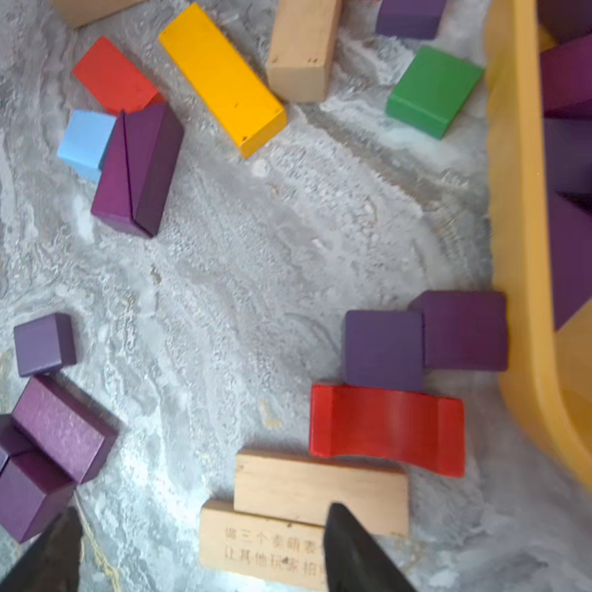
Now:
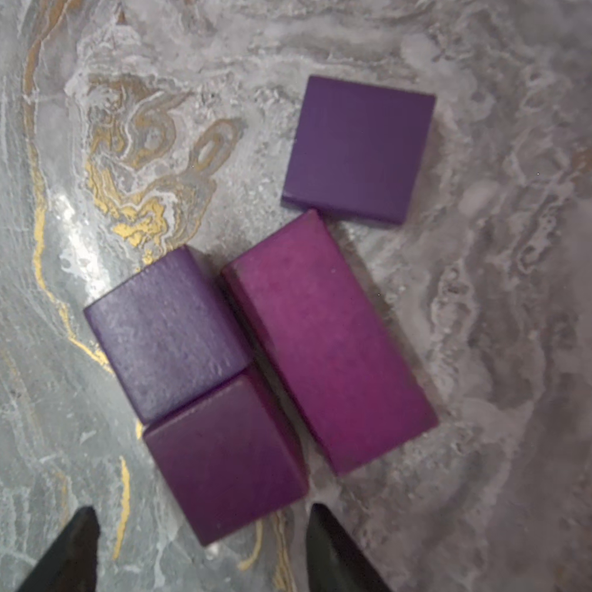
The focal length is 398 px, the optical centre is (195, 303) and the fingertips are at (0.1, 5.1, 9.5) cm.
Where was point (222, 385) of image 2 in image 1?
[5, 466]
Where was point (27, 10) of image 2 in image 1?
out of view
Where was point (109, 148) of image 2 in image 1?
out of view
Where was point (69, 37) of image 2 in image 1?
out of view
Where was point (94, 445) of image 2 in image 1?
out of view
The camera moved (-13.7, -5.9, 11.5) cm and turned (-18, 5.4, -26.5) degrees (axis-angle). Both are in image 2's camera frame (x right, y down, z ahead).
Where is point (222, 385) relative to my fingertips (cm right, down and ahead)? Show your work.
In image 1: (5, 466)
Lens distortion: small
Without the rotation = (5, 466) rotated by (18, -5.4, 26.5) degrees = (-60, 233)
Shift in x = -60 − 222 = -282 px
Pixels from centre = -60 − 195 = -255 px
Depth = (focal length × move right − pixels from centre × move ahead) / shift = (398 × (-13.7) − (-255) × 11.5) / (-282) = (-5452.6 − (-2932.5)) / (-282) = -2520.1 / (-282) = 8.9 cm
Right of the camera = (x − centre x) × depth / focal length = (222 − 195) × 8.9 / 398 = 0.6 cm
Down from the camera = (y − centre y) × depth / focal length = (385 − 303) × 8.9 / 398 = 1.8 cm
Offset = (right, down, depth) − fingertips = (0.6, 1.8, 8.9) − (0.1, 5.1, 9.5) = (0.5, -3.3, -0.6) cm
Would closing now pinch that exact spot? no
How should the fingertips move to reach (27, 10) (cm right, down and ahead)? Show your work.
In image 1: out of view, so can't triangulate
Depth ≈ 12.6 cm
Right of the camera ≈ -5.3 cm
Down from the camera ≈ -8.7 cm
Offset = (right, down, depth) − fingertips = (-5.3, -8.7, 12.6) − (0.1, 5.1, 9.5) = (-5.4, -13.8, 3.1) cm
Would closing now pinch that exact spot? no
